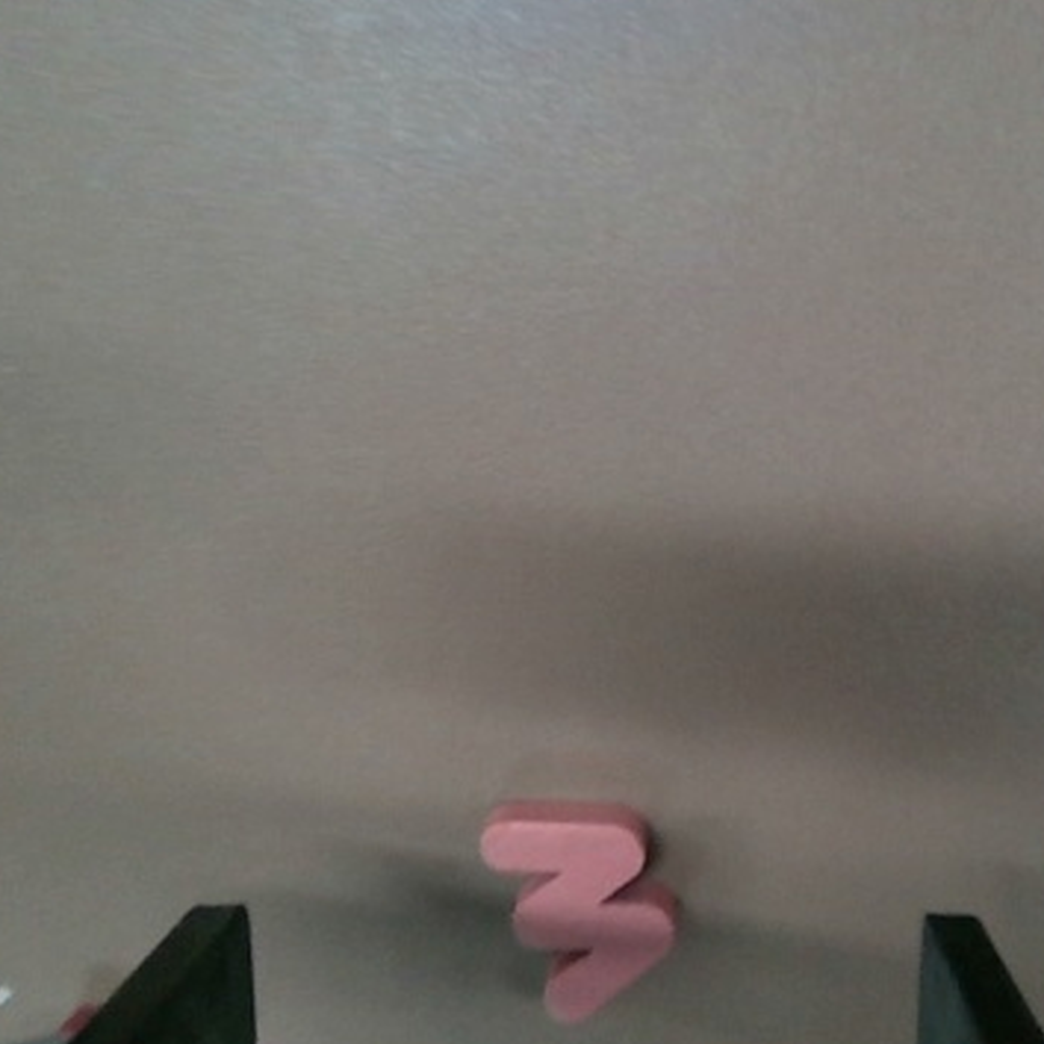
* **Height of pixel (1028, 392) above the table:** 0.00m
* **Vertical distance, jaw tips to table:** 0.02m
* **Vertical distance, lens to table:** 0.17m
